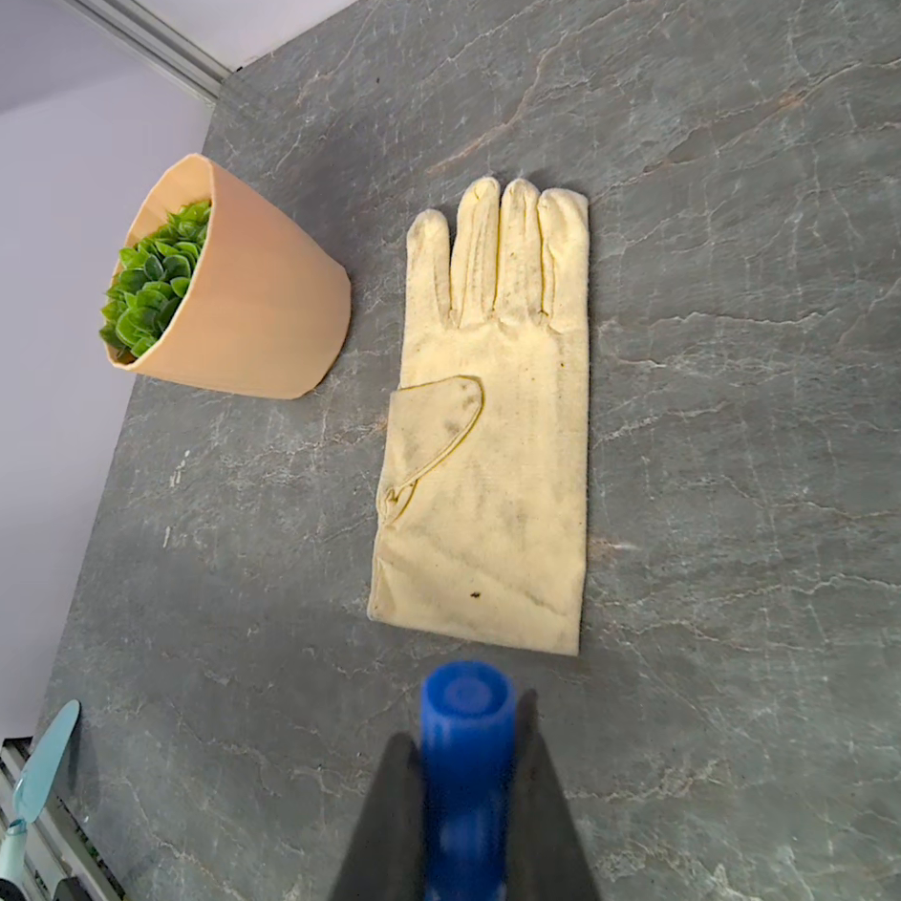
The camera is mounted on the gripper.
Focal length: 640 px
Operator: A list sorted from nearest to farthest from the camera puts the cream glove before the blue cap at (470, 699). Is that order correct or wrong?
Robot: Wrong.
Operator: After a left-right mirror of this image, would the plant pot at (253, 337) sit in the left or right half?
Robot: Right.
